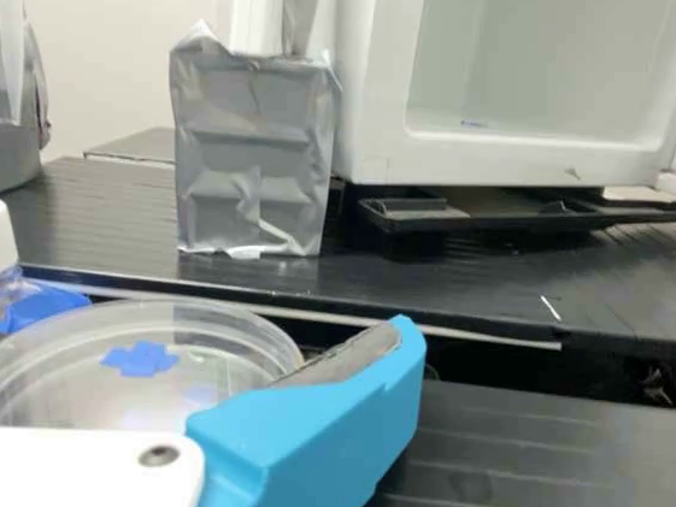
camera to the surface at (568, 196) distance pls
Measure in cm. No need to be exact.
Answer: 46 centimeters.
Tell me: the surface at (210, 29) or the surface at (591, 62), which is nearer the camera?
Answer: It looks like the surface at (210, 29) is nearer.
In this picture, how far from the camera is the surface at (470, 233) (cm)? No need to be exact.
Answer: Approximately 41 centimeters.
Camera-to-surface at (550, 322) range (cm)? No need to be exact.
Answer: Approximately 27 centimeters.
what depth is the surface at (425, 228) at
Measure in cm. No need to be exact.
Answer: 33 centimeters from the camera.
